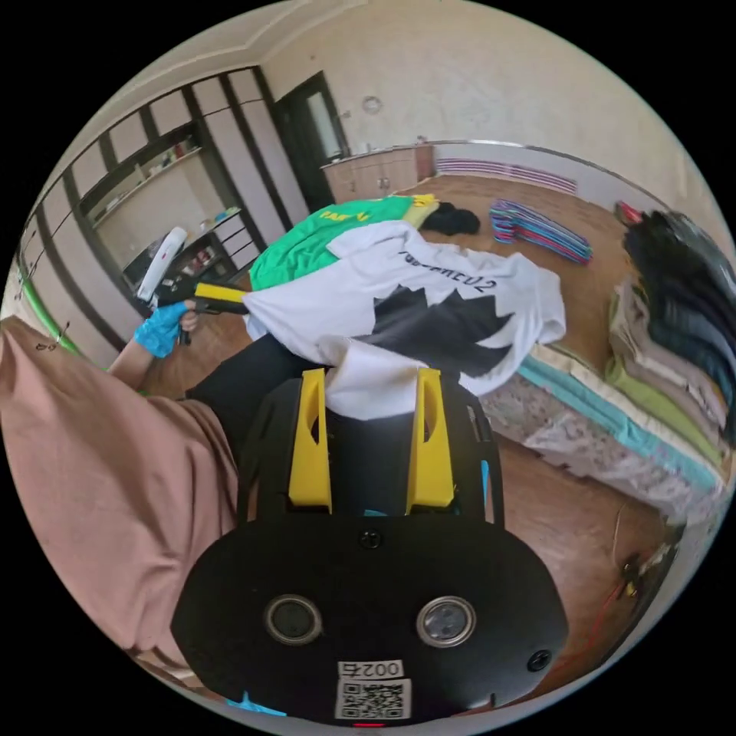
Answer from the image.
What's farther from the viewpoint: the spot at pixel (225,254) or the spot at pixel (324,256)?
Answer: The spot at pixel (225,254).
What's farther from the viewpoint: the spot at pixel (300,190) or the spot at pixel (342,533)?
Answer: The spot at pixel (300,190).
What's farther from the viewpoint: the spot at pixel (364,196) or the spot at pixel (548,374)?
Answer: The spot at pixel (364,196).
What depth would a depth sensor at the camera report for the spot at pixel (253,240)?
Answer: 2.77 m.
